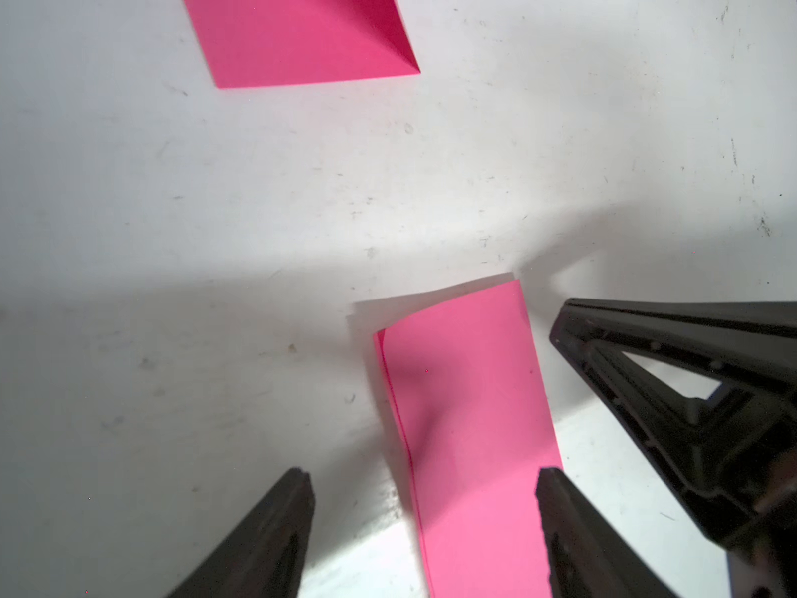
how far do my fingers have to go to hit the pink paper near (457, 356), each way
1.2 centimetres to the right, then 0.7 centimetres up, then 4.6 centimetres forward
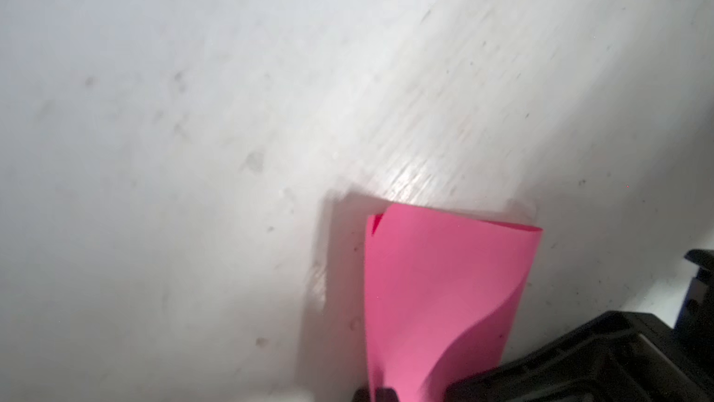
how far do my fingers have to go to hit the pink paper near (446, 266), each way
2.1 centimetres to the right, then 3.5 centimetres up, then 1.6 centimetres forward
